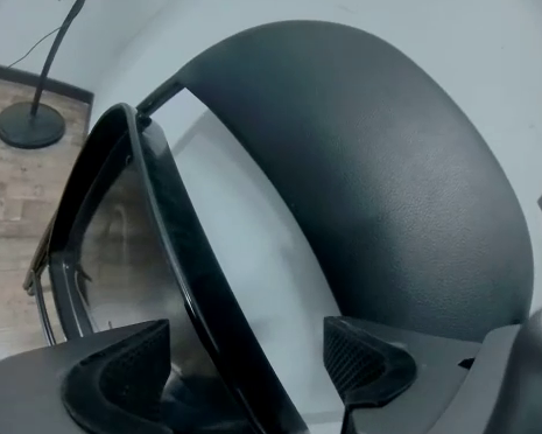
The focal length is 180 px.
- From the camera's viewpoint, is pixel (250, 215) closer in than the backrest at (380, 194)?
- no
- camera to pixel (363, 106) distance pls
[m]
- 0.153 metres
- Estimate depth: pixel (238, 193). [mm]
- 213 millimetres
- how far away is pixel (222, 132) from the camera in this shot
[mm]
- 237 millimetres
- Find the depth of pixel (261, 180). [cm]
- 20.5 centimetres
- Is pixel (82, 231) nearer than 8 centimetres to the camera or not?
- no
